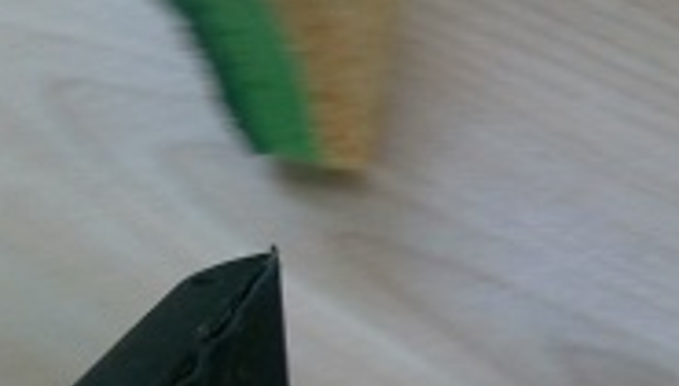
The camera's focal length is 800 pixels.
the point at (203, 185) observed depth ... 17.2 centimeters.
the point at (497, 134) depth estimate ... 16.3 centimeters.
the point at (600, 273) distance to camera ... 15.2 centimeters.
